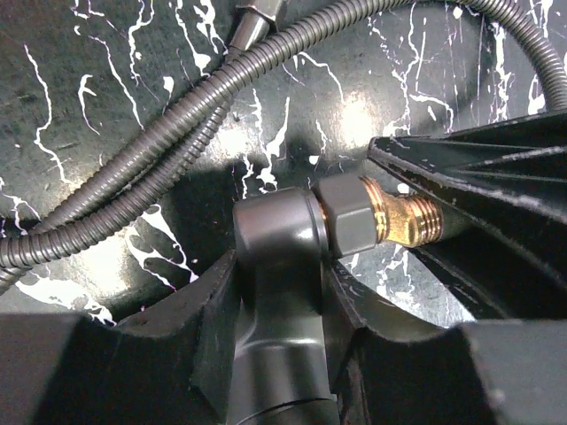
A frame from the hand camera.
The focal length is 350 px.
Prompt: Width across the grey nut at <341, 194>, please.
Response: 1.5 centimeters

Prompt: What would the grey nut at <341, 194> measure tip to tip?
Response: 2.7 centimeters

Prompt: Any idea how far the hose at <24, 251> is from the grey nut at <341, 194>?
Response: 13.6 centimeters

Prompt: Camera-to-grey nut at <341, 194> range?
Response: 11.2 centimeters

